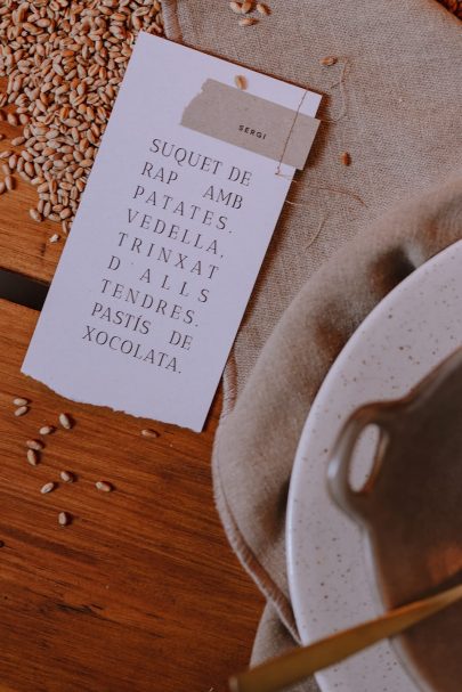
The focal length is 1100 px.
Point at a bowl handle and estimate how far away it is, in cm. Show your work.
Pixel: (347, 454)
Edge pixels: (342, 509), (373, 404)
Span in pixels = √((373 − 342)² + (509 − 404)²) = 109 px
Actual span ≈ 4.4 cm
Depth = focal length × actual span ÷ span in pixels = 1100 × 4.4 ÷ 109 = 44.4 cm
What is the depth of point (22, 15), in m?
0.58
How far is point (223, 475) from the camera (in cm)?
53.0
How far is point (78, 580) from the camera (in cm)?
58.9
